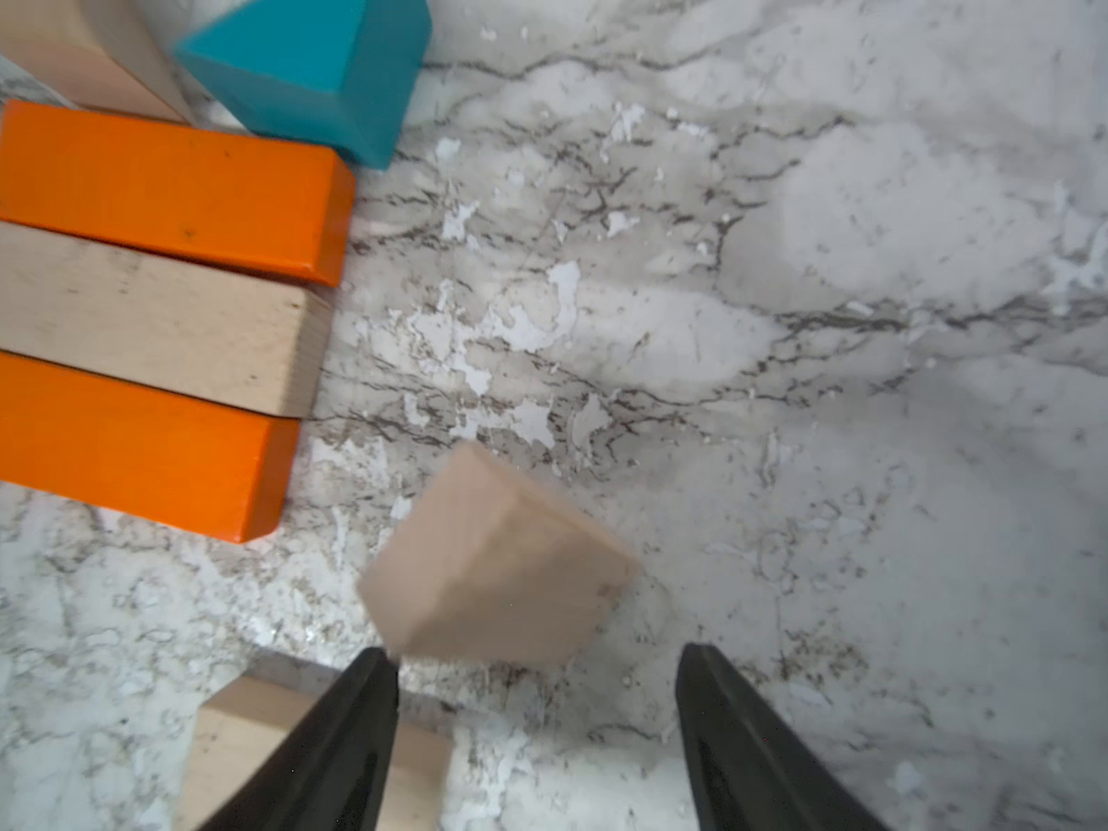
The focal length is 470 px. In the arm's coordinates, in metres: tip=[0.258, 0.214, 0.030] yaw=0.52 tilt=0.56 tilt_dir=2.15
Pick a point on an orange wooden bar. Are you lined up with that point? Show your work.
Orange wooden bar: at (178, 460)
Where the gripper would land: (525, 670)
Offset right in the picture ≈ -0.080 m
Offset up in the picture ≈ 0.041 m
Picture right, in the arm's axes = (cos(yaw), sin(yaw)) = (cos(0.52), sin(0.52)) = (0.868, 0.497)
Picture up, in the arm's axes = (-sin(yaw), cos(yaw)) = (-0.497, 0.868)
Move = offset right × picture right + offset up × picture up = -0.080 × (0.868, 0.497) + 0.041 × (-0.497, 0.868) = (-0.090, -0.004) m
Goal = tip + move = (0.258, 0.214) + (-0.090, -0.004) = (0.168, 0.210) m
Distance to move = √((-0.090)² + (-0.004)²) = 0.090 m
Lined up (within 0.02 m)? 0.090 ≥ 0.02, so no
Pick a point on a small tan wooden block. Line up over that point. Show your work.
Small tan wooden block: at (145, 318)
Where the gripper would land: (525, 670)
Offset right in the picture ≈ -0.090 m
Offset up in the picture ≈ 0.072 m
Picture right, in the arm's axes = (cos(yaw), sin(yaw)) = (cos(0.52), sin(0.52)) = (0.868, 0.497)
Picture up, in the arm's axes = (-sin(yaw), cos(yaw)) = (-0.497, 0.868)
Move = offset right × picture right + offset up × picture up = -0.090 × (0.868, 0.497) + 0.072 × (-0.497, 0.868) = (-0.114, 0.018) m
Goal = tip + move = (0.258, 0.214) + (-0.114, 0.018) = (0.144, 0.232) m
Distance to move = √((-0.114)² + 0.018²) = 0.115 m
Lined up before moving (within 0.02 m)? 0.115 ≥ 0.02, so no
